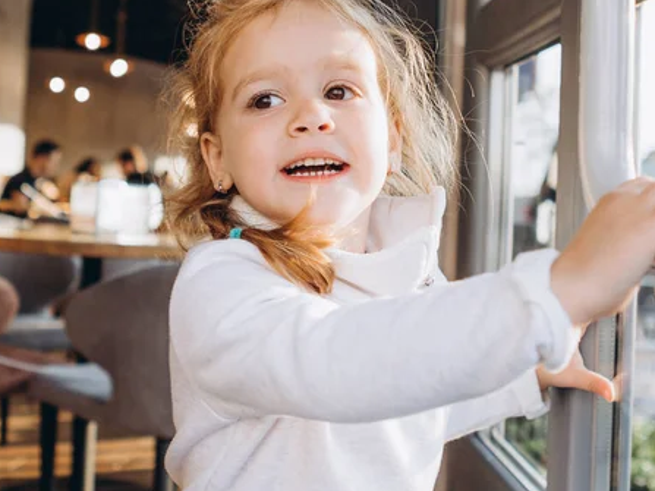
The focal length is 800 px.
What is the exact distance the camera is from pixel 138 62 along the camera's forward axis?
13429mm

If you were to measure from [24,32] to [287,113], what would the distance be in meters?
10.7

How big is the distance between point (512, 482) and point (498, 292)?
0.56 metres

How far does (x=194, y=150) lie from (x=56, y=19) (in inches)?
497

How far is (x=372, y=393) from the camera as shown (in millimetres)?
551

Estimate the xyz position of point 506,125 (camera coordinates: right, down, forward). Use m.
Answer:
(0.27, -0.18, 1.21)

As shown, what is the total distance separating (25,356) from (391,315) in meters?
2.05

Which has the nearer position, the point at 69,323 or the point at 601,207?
the point at 601,207

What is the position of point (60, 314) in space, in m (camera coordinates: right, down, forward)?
(-1.13, 0.29, 3.40)

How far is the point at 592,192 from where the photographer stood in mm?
489

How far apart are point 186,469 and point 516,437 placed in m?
0.51

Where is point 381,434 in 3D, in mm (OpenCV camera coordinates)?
(57, 200, 846)

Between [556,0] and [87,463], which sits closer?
[556,0]

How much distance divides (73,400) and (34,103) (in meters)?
11.1

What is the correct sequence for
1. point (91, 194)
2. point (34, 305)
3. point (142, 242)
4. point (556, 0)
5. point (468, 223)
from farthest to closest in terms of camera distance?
point (34, 305), point (91, 194), point (142, 242), point (468, 223), point (556, 0)

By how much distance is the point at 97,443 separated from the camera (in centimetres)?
355

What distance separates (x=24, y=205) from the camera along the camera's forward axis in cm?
537

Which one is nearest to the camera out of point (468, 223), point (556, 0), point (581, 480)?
point (581, 480)

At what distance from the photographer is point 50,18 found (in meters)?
12.5

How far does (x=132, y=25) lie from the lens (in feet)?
41.8

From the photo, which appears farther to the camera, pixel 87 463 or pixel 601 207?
pixel 87 463

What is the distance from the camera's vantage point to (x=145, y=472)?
3.12 metres

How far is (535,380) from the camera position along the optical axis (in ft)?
2.87
